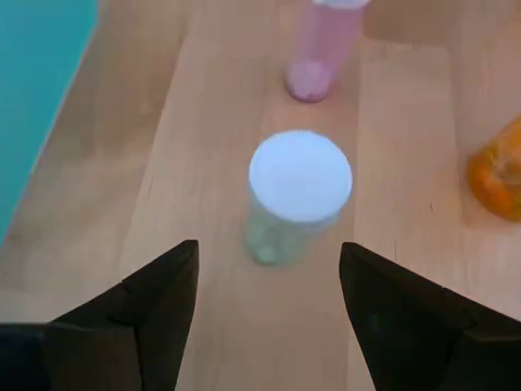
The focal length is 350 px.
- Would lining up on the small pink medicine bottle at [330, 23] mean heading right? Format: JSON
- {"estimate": true}
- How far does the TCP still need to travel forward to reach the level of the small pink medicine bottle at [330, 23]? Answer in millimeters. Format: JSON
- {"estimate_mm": 47}
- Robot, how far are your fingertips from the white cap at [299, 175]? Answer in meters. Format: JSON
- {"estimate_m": 0.032}
